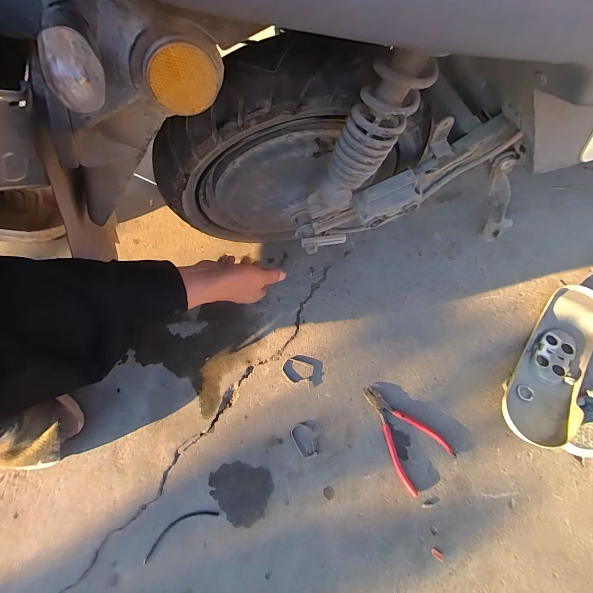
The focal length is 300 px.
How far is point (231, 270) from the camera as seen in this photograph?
0.381 m

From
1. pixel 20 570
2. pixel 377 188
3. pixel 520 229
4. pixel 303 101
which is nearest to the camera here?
pixel 303 101

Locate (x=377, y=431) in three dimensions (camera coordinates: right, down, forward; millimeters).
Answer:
(118, 198, 445)

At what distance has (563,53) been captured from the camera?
17.7 cm

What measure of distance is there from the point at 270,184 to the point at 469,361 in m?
0.403

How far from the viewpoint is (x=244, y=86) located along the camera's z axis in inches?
10.33

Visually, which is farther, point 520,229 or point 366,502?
point 520,229

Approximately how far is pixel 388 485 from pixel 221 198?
447 mm

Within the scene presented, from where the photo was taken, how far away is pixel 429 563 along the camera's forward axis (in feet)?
1.224

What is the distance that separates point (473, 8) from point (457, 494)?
499 millimetres

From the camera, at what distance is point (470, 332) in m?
0.498

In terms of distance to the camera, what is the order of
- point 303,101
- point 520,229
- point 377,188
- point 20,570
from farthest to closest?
point 520,229, point 20,570, point 377,188, point 303,101

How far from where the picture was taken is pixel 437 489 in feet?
1.342

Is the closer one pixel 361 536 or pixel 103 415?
pixel 361 536

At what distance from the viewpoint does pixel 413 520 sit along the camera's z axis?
0.397 metres

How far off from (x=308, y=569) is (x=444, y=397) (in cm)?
29.5

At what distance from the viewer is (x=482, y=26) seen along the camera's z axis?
0.161m

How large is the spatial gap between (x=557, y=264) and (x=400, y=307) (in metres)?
0.285

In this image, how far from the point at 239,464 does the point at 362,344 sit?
0.259 m

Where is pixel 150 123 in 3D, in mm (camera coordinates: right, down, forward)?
(-110, -130, 228)

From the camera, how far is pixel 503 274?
0.532m

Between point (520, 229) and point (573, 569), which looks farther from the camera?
point (520, 229)

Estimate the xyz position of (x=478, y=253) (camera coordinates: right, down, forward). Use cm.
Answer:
(33.3, -7.8, 55.3)
